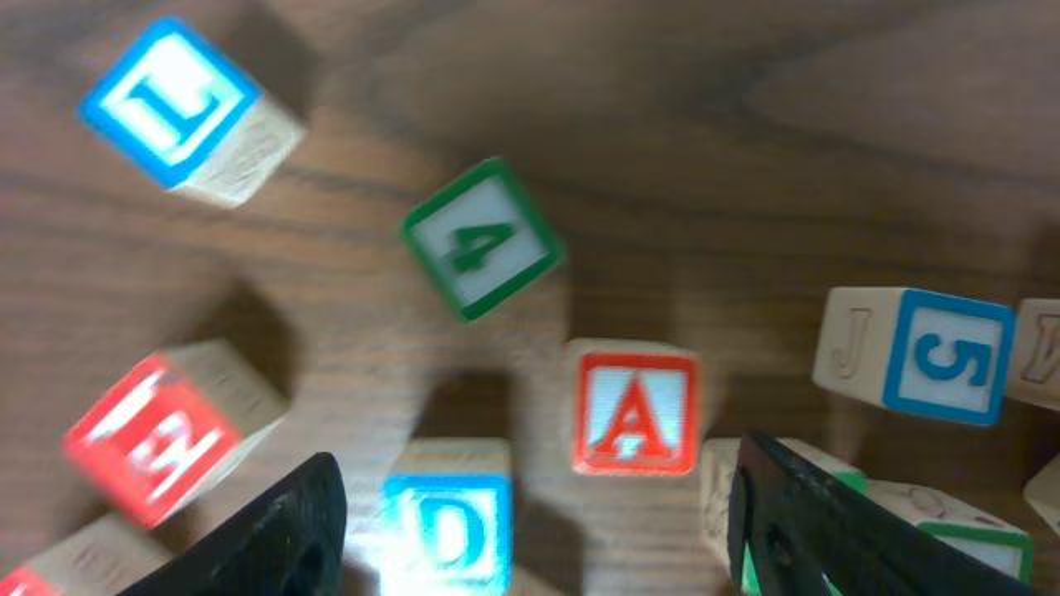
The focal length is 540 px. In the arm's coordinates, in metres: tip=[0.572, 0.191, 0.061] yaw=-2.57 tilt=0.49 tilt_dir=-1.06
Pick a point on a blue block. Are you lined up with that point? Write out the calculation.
Blue block: at (457, 504)
Spot straight below the gripper: (518, 425)
Gap right in the image ≈ -0.014 m
Gap up in the image ≈ -0.013 m
Image right, in the arm's axes = (cos(yaw), sin(yaw)) = (cos(-2.57), sin(-2.57)) = (-0.841, -0.541)
Image up, in the arm's axes = (-sin(yaw), cos(yaw)) = (0.541, -0.841)
Move = gap right × image right + gap up × image up = -0.014 × (-0.841, -0.541) + (-0.013) × (0.541, -0.841) = (0.005, 0.019) m
Target = tip + move = (0.572, 0.191) + (0.005, 0.019) = (0.577, 0.210) m
Length of the move = √(0.005² + 0.019²) = 0.01965 m
Lined up (within 0.02 m)? 0.01965 < 0.02, so yes
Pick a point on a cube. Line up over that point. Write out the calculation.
Cube: at (915, 346)
Spot straight below the gripper: (518, 425)
Gap right in the image ≈ 0.098 m
Gap up in the image ≈ 0.025 m
Image right, in the arm's axes = (cos(yaw), sin(yaw)) = (cos(-2.57), sin(-2.57)) = (-0.841, -0.541)
Image up, in the arm's axes = (-sin(yaw), cos(yaw)) = (0.541, -0.841)
Move = gap right × image right + gap up × image up = 0.098 × (-0.841, -0.541) + 0.025 × (0.541, -0.841) = (-0.069, -0.074) m
Target = tip + move = (0.572, 0.191) + (-0.069, -0.074) = (0.503, 0.117) m
Length of the move = √((-0.069)² + (-0.074)²) = 0.101 m
Lined up before the move (within 0.02 m)? 0.101 ≥ 0.02, so no
